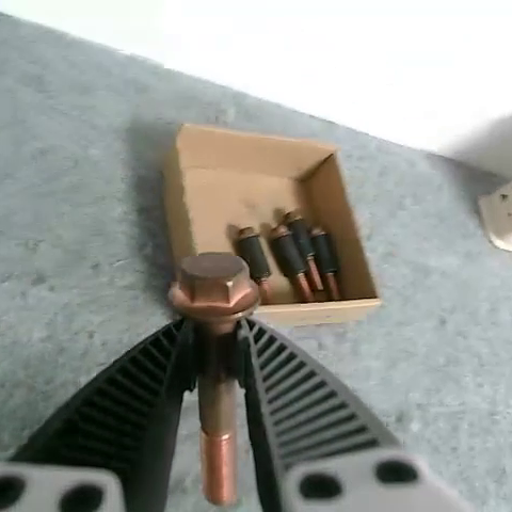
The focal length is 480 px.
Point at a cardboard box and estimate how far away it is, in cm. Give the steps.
Location: (228, 180)
Edge pixels: (167, 214), (360, 241)
Span in pixels = √((360 - 167)² + (241 - 214)²) = 195 px
True span ≈ 16.4 cm
Depth = focal length · true span / span in pixels = 480 · 16.4 / 195 = 40.4 cm
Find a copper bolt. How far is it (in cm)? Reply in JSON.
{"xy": [214, 292], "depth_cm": 11.1}
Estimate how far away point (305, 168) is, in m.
0.451
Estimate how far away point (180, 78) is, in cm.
46.4
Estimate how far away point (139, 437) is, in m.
0.088
